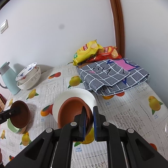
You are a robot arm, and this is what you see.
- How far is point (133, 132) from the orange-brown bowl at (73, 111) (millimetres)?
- Around 103 mm.
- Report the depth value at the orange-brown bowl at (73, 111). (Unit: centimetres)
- It's about 13.3 cm away.
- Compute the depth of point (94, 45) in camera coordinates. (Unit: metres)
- About 0.377 m.
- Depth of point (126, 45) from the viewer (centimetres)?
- About 47.5 cm.
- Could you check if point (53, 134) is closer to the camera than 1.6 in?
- No.
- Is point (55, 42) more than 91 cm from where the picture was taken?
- No.
